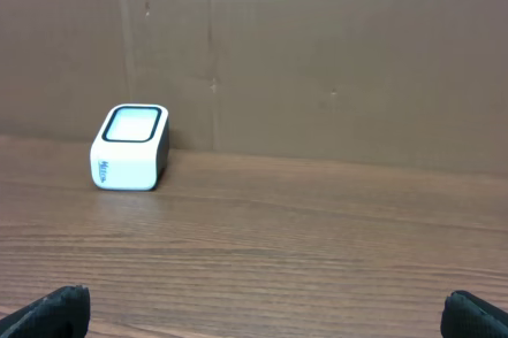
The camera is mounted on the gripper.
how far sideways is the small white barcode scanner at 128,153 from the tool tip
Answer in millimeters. Left: 183 mm
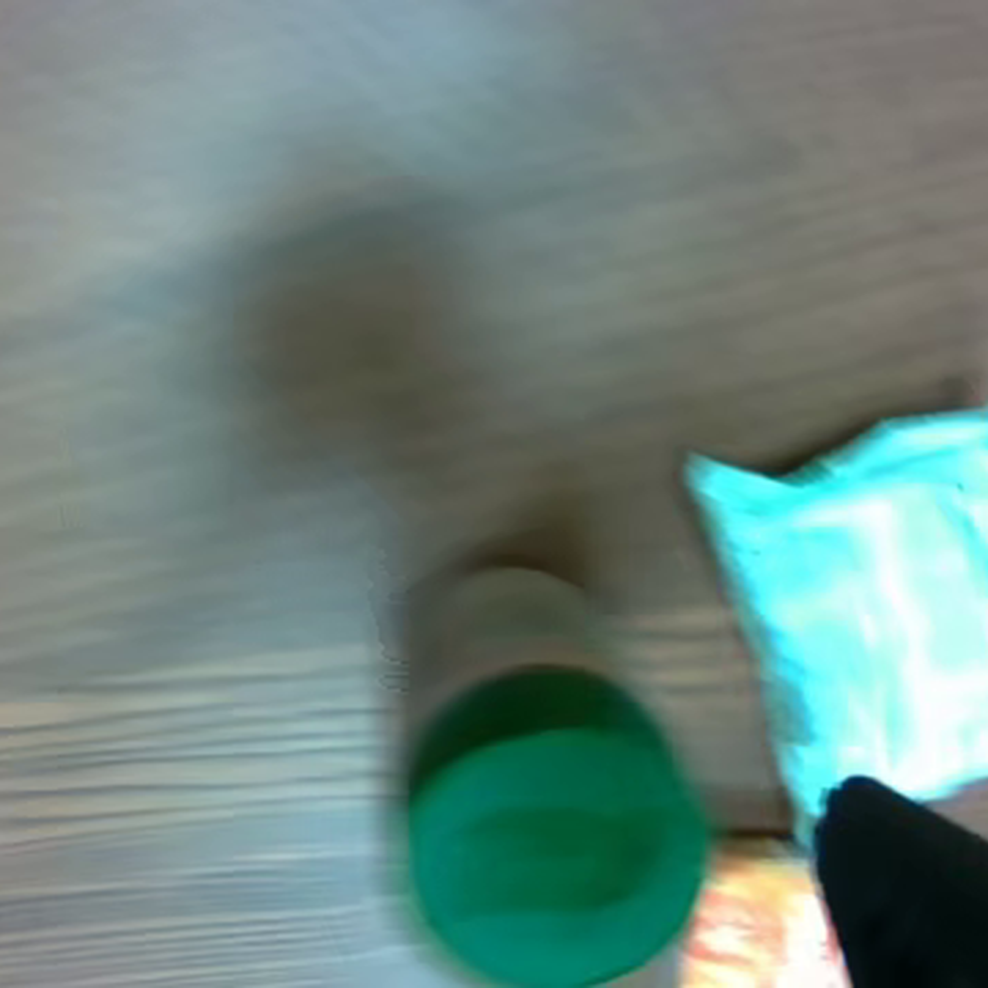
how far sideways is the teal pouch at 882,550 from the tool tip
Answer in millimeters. Right: 124 mm
